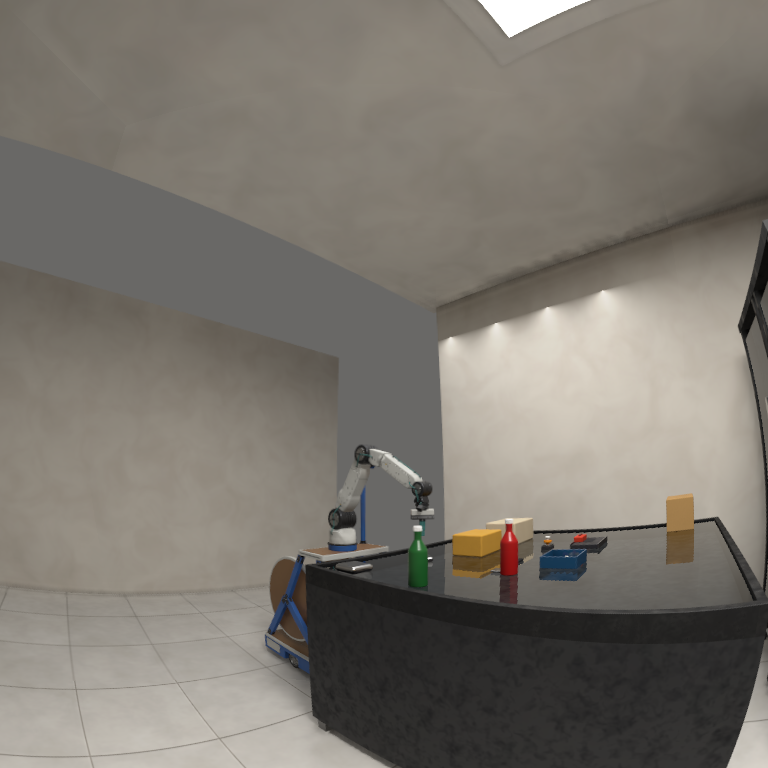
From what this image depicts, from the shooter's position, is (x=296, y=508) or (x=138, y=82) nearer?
(x=138, y=82)

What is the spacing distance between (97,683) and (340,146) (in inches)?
127.85

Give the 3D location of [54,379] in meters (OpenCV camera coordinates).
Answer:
(-3.074, -0.042, 2.635)

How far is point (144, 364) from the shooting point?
3.364 m

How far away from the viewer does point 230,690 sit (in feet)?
4.923

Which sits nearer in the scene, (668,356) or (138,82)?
(138,82)

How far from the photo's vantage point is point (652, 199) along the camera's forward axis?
198.8 centimetres

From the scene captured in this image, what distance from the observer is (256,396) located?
4.291 m

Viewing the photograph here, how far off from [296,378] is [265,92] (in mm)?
3639

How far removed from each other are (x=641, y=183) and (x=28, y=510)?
5.443 meters

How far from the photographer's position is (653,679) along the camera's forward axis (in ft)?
1.818

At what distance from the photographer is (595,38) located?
3.338 ft

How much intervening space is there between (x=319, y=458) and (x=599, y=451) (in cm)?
337.3

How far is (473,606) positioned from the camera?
37.68 inches

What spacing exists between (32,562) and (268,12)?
167.54 inches

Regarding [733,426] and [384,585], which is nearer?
[384,585]

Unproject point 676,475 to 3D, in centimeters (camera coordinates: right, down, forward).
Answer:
(196.6, 61.5, 199.3)

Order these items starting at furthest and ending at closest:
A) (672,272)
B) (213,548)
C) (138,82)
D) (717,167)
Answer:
(213,548) → (672,272) → (717,167) → (138,82)

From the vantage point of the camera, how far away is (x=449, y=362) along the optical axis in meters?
3.559

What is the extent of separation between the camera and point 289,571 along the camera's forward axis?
2.145m

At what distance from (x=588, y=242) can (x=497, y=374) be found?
135.8 cm

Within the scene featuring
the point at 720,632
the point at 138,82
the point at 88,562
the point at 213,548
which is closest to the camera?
the point at 720,632

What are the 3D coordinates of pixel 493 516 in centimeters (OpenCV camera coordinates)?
(90.1, 109.0, 293.0)
